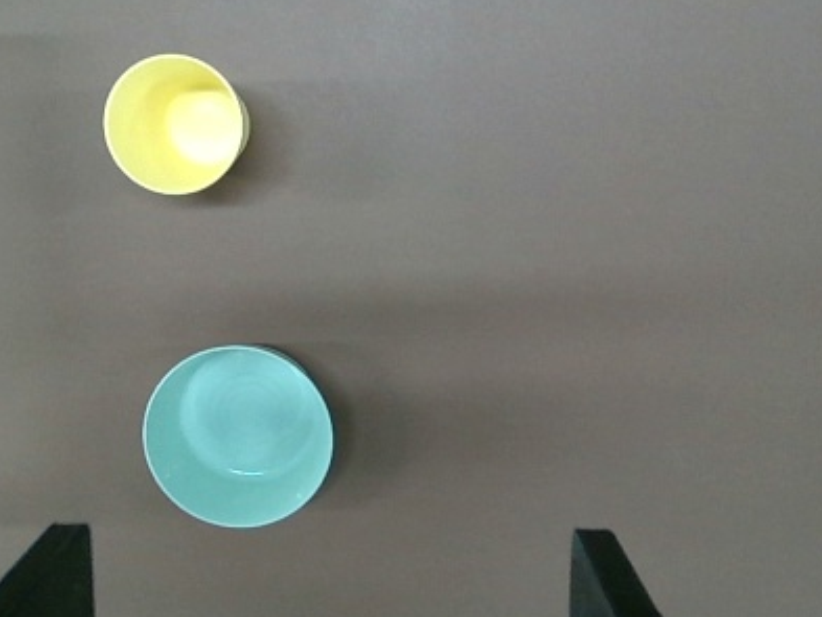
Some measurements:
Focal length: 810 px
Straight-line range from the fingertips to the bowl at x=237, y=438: 0.410m.
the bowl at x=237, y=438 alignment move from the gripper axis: Left by 0.093m and down by 0.111m.
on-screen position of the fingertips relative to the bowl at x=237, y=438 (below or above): Below.
